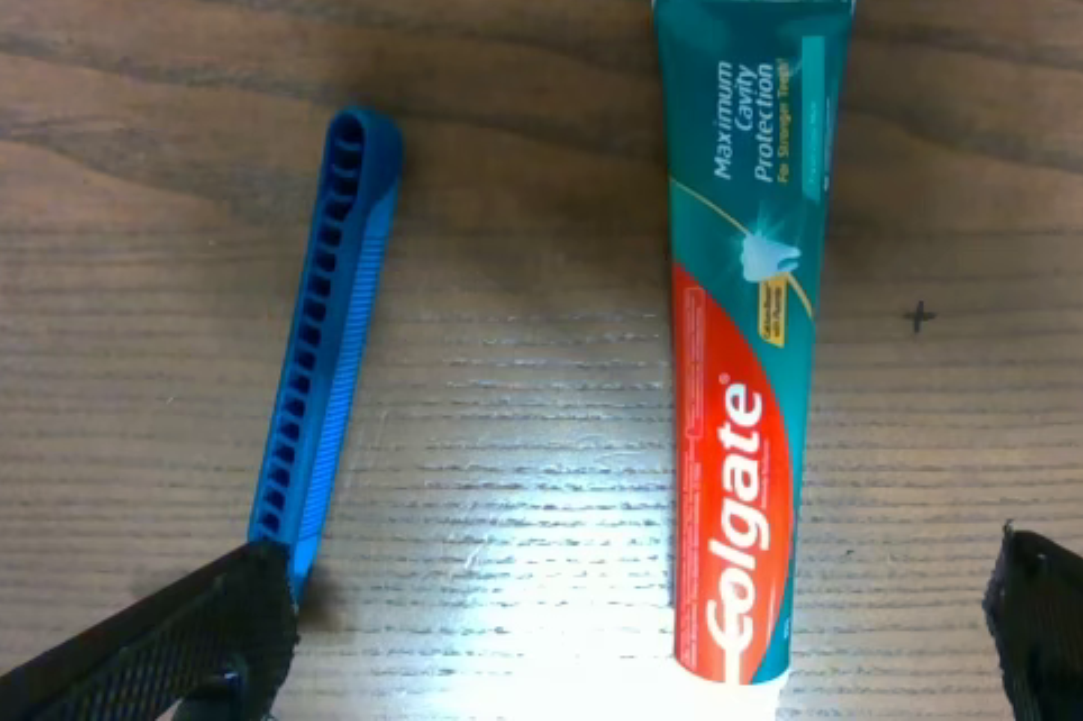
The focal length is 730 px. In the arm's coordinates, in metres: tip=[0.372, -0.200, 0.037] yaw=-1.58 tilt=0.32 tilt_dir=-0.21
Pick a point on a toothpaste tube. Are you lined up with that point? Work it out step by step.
Toothpaste tube: pixel (753, 21)
Spot straight below the gripper: (606, 461)
Offset right in the picture ≈ 0.022 m
Offset up in the picture ≈ 0.078 m
Picture right, in the arm's axes = (cos(yaw), sin(yaw)) = (cos(-1.58), sin(-1.58)) = (-0.009, -1.000)
Picture up, in the arm's axes = (-sin(yaw), cos(yaw)) = (1.000, -0.009)
Move = offset right * picture right + offset up * picture up = 0.022 * (-0.009, -1.000) + 0.078 * (1.000, -0.009) = (0.078, -0.023) m
Goal = tip + move = (0.372, -0.200) + (0.078, -0.023) = (0.450, -0.223) m
Distance to move = sqrt(0.078^2 + (-0.023)^2) = 0.081 m
Lined up (within 0.02 m)? 0.081 >= 0.02, so no
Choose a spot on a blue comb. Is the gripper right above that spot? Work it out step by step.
Blue comb: pixel (349, 212)
Spot straight below the gripper: (606, 461)
Offset right in the picture ≈ -0.044 m
Offset up in the picture ≈ 0.047 m
Picture right, in the arm's axes = (cos(yaw), sin(yaw)) = (cos(-1.58), sin(-1.58)) = (-0.009, -1.000)
Picture up, in the arm's axes = (-sin(yaw), cos(yaw)) = (1.000, -0.009)
Move = offset right * picture right + offset up * picture up = -0.044 * (-0.009, -1.000) + 0.047 * (1.000, -0.009) = (0.047, 0.044) m
Goal = tip + move = (0.372, -0.200) + (0.047, 0.044) = (0.419, -0.156) m
Distance to move = sqrt(0.047^2 + 0.044^2) = 0.064 m
Lined up (within 0.02 m)? 0.064 >= 0.02, so no
